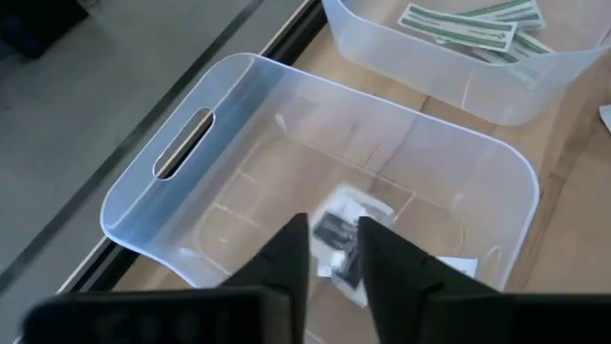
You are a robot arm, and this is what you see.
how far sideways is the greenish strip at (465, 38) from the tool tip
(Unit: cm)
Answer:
right by 12.0 cm
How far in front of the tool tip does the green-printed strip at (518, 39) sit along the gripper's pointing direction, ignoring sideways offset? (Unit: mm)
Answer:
177 mm
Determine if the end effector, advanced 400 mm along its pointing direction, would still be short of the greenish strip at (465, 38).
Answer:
nope
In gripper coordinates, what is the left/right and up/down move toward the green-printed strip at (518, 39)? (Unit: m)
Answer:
right by 0.162 m and up by 0.074 m
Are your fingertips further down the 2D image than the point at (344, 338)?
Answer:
nope
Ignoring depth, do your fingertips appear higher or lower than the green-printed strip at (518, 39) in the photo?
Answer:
lower
